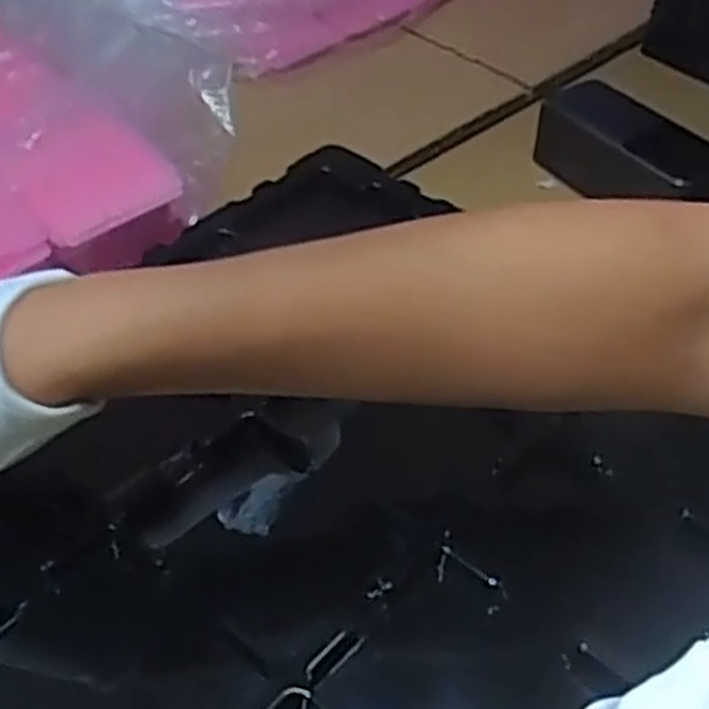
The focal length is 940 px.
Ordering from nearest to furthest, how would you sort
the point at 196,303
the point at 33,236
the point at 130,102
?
the point at 196,303
the point at 33,236
the point at 130,102

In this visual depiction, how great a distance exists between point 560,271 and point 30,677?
0.303 metres

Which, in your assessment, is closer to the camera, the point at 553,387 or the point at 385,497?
the point at 553,387

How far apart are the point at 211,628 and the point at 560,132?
40.1cm

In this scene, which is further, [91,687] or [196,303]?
[91,687]

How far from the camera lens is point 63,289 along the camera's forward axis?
323 mm

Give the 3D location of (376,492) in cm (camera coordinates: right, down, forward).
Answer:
(1.1, 6.9, 46.9)

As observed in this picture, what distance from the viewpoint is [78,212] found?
1.631 ft

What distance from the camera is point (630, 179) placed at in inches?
24.25

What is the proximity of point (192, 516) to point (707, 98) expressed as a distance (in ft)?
1.850

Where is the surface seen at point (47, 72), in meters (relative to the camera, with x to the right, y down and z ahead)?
(-0.186, -0.171, 0.570)

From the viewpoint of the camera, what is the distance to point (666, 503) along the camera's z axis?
0.443m

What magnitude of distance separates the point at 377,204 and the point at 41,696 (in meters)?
0.314

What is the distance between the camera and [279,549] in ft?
1.555

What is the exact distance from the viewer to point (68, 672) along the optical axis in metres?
0.436

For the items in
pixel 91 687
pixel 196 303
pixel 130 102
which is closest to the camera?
pixel 196 303

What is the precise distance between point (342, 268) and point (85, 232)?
222 millimetres

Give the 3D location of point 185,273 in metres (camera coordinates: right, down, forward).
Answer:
(-0.058, -0.028, 0.322)

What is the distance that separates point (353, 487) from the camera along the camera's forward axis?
0.470 m

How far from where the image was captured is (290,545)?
0.475 metres

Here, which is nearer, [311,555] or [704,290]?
[704,290]

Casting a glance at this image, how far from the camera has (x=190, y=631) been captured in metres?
0.458

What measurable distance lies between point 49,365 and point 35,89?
1.019 ft
